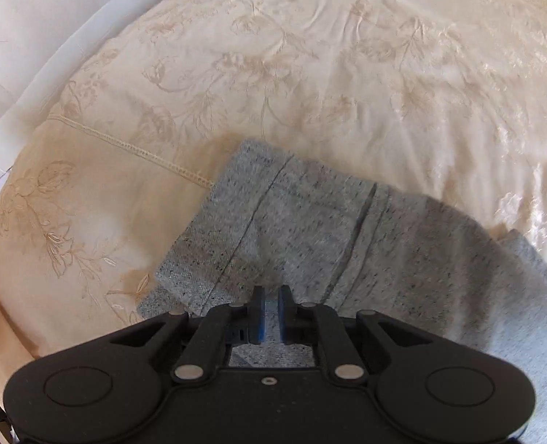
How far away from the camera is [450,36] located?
0.26 metres

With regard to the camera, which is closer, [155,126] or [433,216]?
[433,216]

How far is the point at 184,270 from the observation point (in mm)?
168

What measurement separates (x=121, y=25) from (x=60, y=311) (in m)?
0.42

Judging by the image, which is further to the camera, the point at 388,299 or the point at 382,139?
the point at 382,139

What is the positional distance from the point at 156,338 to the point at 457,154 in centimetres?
28.0

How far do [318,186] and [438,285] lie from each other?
0.367 feet

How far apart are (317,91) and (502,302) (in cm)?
25.1

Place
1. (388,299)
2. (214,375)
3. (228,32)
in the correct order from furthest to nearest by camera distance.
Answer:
(228,32) → (388,299) → (214,375)

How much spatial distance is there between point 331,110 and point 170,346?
0.23m

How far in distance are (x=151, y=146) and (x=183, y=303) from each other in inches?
6.09

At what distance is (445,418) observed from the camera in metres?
0.04

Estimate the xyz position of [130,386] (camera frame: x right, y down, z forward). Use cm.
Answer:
(-3.3, 3.8, 4.8)

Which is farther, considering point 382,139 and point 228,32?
point 228,32

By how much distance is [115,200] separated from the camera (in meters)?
0.23

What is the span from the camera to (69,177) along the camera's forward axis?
0.755 feet

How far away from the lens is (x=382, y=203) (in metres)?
0.17

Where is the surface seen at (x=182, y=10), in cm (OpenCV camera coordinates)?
(-12.9, -30.3, 28.6)

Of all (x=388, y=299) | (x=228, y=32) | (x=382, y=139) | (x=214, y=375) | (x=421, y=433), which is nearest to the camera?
(x=421, y=433)

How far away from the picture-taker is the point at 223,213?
0.589ft

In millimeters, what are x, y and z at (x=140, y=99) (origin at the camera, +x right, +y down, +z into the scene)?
(-142, -132, 246)

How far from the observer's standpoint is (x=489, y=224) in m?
0.20

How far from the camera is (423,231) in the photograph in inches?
6.71
